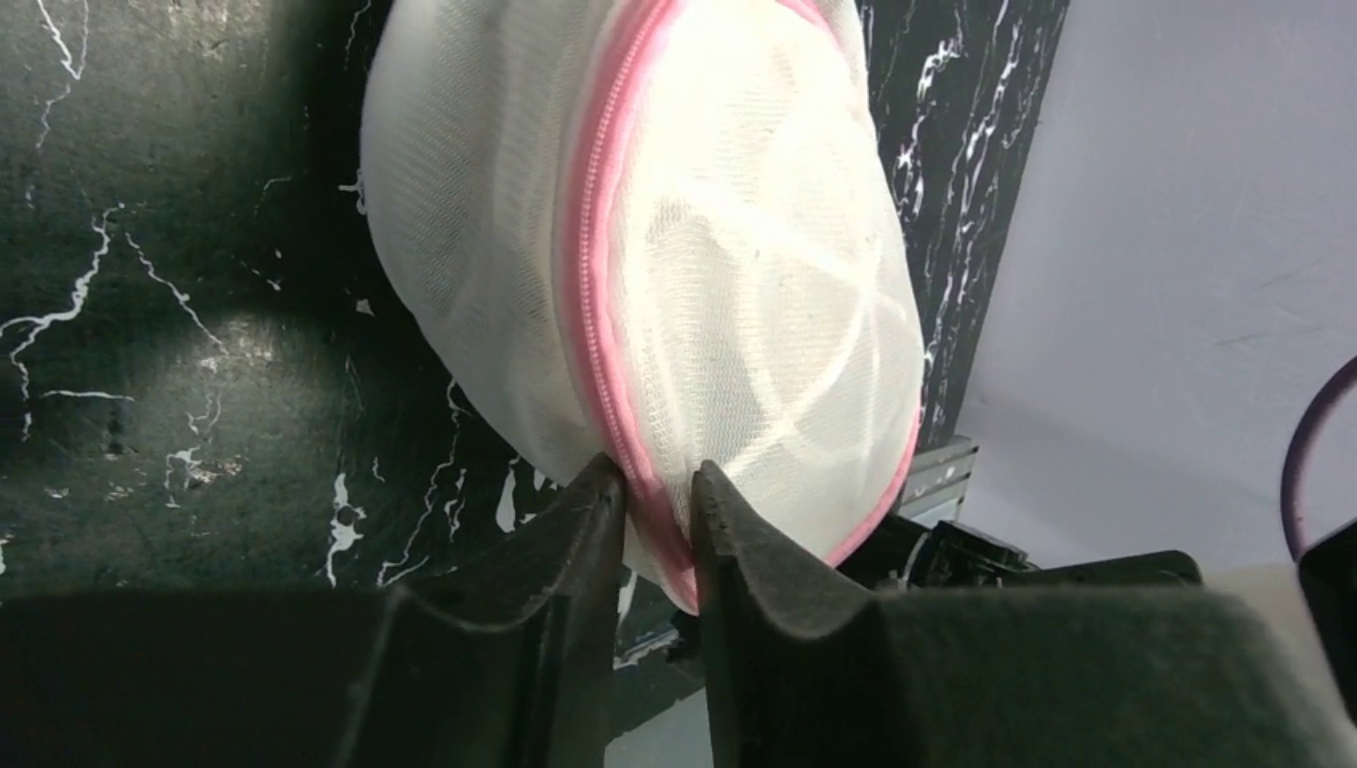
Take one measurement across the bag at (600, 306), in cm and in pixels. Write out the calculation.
Actual size ~ 13.8 cm
Edges: (407, 306), (914, 306)
Size in the image = 914 - 407 = 507 px
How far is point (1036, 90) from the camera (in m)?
0.585
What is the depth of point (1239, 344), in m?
0.567
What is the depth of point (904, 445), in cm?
20.5
